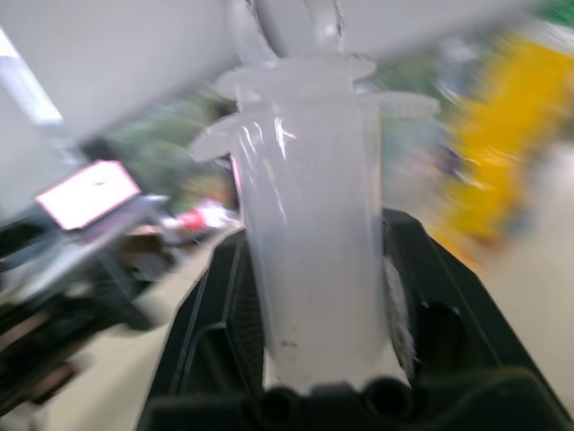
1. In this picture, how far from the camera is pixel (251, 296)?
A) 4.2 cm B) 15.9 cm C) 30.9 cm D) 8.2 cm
D)
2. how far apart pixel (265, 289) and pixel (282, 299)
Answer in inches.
0.2 in
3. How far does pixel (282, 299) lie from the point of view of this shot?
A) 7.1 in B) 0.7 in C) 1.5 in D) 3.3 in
D)
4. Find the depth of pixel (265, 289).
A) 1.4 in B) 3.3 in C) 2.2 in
B)
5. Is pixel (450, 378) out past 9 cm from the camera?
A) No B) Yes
A)
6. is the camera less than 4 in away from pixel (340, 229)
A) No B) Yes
B)
